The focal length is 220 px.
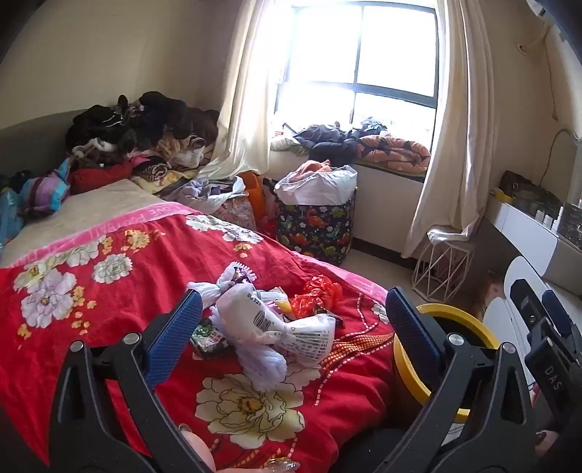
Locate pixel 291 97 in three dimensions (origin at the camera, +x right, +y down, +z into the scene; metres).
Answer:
(0.005, -1.562, 2.276)

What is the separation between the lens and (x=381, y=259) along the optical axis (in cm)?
161.8

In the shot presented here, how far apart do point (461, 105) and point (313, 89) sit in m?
1.680

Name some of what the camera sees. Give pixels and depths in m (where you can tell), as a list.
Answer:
- red plastic bag (316,294): 0.370 m
- dark wrapper (209,338): 0.261 m
- dinosaur-print basket (316,222): 1.313 m
- white wire stool (440,269)
- red flowered blanket (91,327)

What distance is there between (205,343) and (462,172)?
1462 mm

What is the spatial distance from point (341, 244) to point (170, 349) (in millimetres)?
1396

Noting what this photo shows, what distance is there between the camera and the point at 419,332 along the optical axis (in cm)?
7.1

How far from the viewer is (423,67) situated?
146.7 centimetres

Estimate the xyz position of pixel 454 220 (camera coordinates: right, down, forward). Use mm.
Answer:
(1031, -71, 1138)

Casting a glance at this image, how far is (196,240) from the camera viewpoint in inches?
21.18

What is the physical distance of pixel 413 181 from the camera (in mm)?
1344

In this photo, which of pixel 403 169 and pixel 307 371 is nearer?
pixel 307 371

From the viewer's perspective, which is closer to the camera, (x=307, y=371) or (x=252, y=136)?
(x=307, y=371)

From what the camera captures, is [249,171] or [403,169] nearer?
[403,169]

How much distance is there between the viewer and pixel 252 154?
179.9 cm

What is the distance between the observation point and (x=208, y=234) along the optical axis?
0.584 m

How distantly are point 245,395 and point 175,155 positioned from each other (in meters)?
1.740

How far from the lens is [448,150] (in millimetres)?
1033
